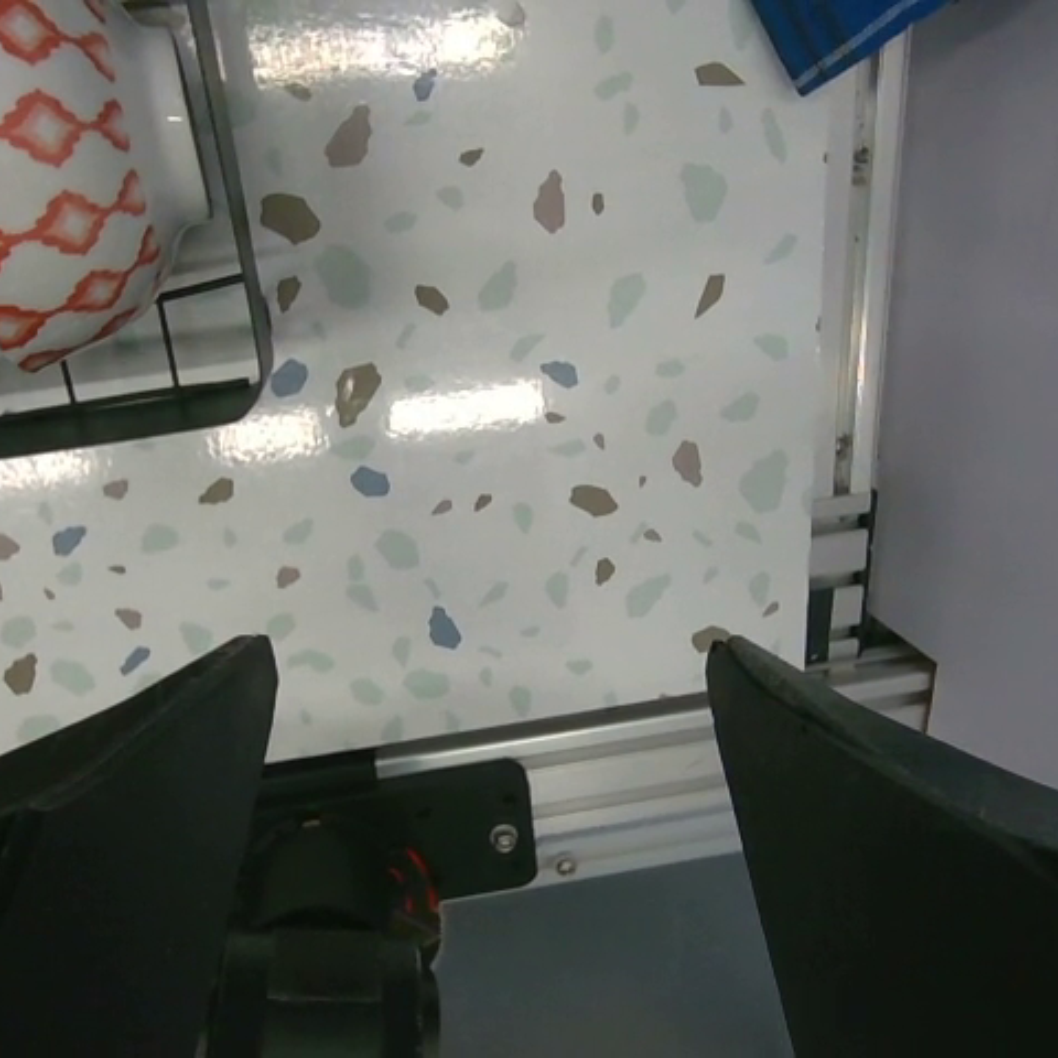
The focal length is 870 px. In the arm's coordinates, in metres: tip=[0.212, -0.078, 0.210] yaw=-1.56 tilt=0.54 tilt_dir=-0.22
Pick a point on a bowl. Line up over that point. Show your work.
Bowl: at (40, 115)
Spot straight below the gripper: (419, 408)
Gap right in the image ≈ -0.087 m
Gap up in the image ≈ 0.090 m
Image right, in the arm's axes = (cos(yaw), sin(yaw)) = (cos(-1.56), sin(-1.56)) = (0.011, -1.000)
Image up, in the arm's axes = (-sin(yaw), cos(yaw)) = (1.000, 0.011)
Move = gap right * image right + gap up * image up = -0.087 * (0.011, -1.000) + 0.090 * (1.000, 0.011) = (0.089, 0.088) m
Goal = tip + move = (0.212, -0.078) + (0.089, 0.088) = (0.301, 0.010) m
Length of the move = sqrt(0.089^2 + 0.088^2) = 0.125 m
Lined up before the move (within 0.02 m)? 0.125 >= 0.02, so no
